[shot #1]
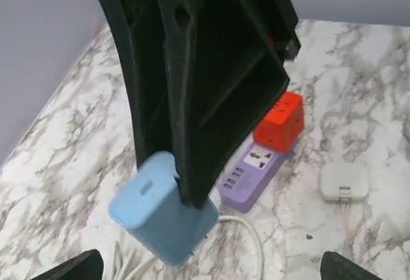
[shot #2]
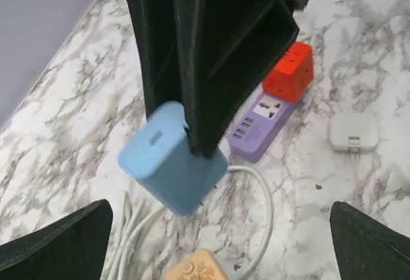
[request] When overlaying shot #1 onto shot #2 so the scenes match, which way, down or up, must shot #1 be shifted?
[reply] up
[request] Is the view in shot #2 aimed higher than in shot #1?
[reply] no
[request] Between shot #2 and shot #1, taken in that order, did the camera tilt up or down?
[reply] up
